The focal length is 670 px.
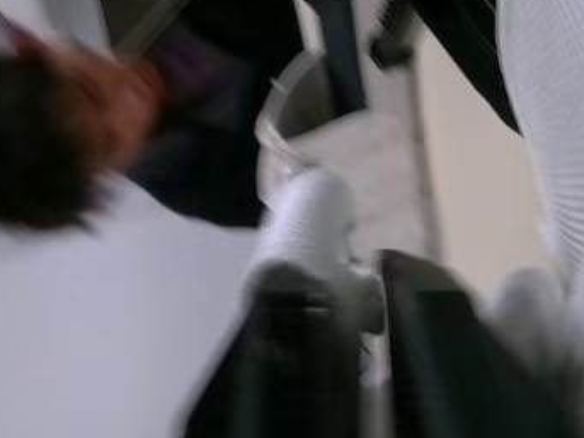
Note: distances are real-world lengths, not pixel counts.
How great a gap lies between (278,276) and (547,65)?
0.044 metres

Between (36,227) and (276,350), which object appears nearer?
(276,350)

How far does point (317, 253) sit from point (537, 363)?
0.031 meters

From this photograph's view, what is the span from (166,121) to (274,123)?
53.2cm

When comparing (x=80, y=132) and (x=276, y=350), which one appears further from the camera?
(x=80, y=132)

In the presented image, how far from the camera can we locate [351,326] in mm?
81

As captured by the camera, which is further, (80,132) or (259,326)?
(80,132)

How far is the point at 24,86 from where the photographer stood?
2.697 feet

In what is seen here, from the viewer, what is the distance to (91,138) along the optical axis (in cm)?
84.7

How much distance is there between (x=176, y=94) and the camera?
2.943ft

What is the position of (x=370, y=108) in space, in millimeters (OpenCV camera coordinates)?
(45, -63, 383)

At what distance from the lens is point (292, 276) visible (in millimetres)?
84

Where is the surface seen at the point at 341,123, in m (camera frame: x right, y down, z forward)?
(0.029, -0.055, 0.390)

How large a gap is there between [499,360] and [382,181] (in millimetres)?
335

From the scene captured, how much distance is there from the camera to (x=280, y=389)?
67mm

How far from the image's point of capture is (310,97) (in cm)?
41.4

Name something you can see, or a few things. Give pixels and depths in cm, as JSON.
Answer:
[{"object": "white strap", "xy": [305, 229], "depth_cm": 9.8}]

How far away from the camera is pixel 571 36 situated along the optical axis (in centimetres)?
8.0
